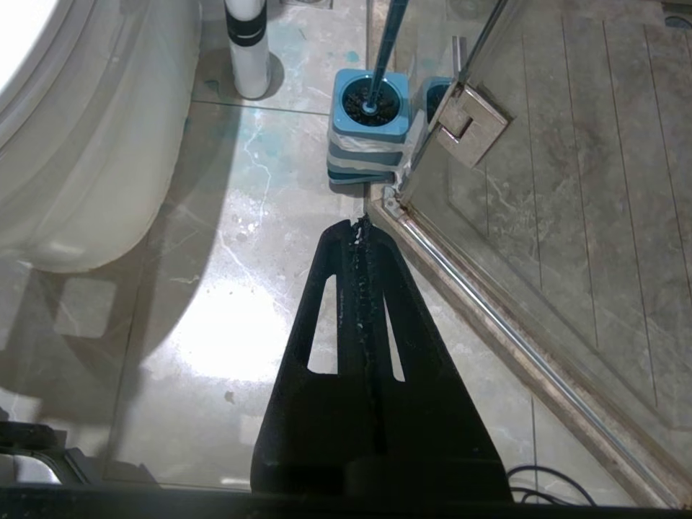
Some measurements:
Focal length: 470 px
Depth comparison of the spot at pixel (156, 466) and the spot at pixel (178, 233): the farther is the spot at pixel (178, 233).
In the real scene, the spot at pixel (178, 233) and the spot at pixel (587, 231) are separated by 55.5 centimetres, point to point.
In this image, the depth of the spot at pixel (519, 234) is roughly 56.9 centimetres.
Checking the spot at pixel (587, 231) against the spot at pixel (281, 269), the farther from the camera turns out to be the spot at pixel (281, 269).
The spot at pixel (324, 110) lies at roughly 81.6 centimetres from the camera.
In camera coordinates, the spot at pixel (214, 244) has a depth of 71.0 centimetres.
